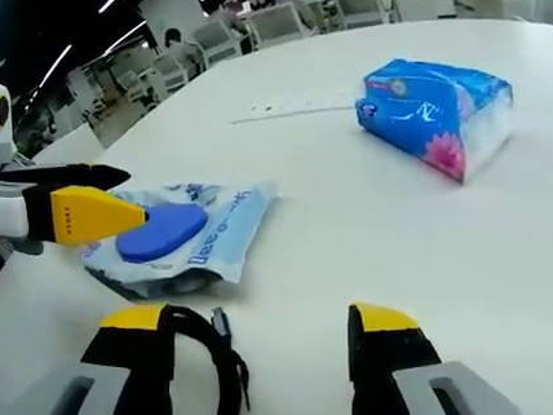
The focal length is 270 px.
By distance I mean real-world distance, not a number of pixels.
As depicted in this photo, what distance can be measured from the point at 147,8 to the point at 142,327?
18.015 ft

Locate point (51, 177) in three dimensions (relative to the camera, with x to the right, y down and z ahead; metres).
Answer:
(-0.191, -0.021, 0.173)

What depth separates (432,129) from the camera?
185 mm

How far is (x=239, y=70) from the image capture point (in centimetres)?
73.4

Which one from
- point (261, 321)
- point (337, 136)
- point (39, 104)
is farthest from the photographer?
point (39, 104)

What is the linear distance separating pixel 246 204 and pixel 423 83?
0.603 ft

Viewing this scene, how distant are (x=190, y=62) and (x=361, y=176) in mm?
3336

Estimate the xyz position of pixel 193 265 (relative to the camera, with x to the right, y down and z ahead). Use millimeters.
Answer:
(-55, 40, 175)

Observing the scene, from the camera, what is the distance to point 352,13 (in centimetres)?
222.4

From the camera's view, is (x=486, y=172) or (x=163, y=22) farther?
(x=163, y=22)

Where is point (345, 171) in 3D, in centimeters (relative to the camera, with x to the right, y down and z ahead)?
(6.5, -3.3, 25.1)

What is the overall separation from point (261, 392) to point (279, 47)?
3.145 feet

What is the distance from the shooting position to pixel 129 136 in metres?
0.63

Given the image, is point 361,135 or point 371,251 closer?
point 371,251

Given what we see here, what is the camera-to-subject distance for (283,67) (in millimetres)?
589

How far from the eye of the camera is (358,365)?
83 mm

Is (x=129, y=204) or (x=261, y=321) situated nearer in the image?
(x=129, y=204)

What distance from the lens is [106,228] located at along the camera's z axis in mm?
129

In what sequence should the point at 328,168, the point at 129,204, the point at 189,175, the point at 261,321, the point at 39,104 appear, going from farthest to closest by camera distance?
1. the point at 39,104
2. the point at 189,175
3. the point at 328,168
4. the point at 261,321
5. the point at 129,204

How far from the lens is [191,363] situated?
15.7 cm

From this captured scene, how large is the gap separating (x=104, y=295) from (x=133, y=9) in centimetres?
548.0

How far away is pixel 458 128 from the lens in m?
0.16

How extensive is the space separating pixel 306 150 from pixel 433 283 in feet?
0.65
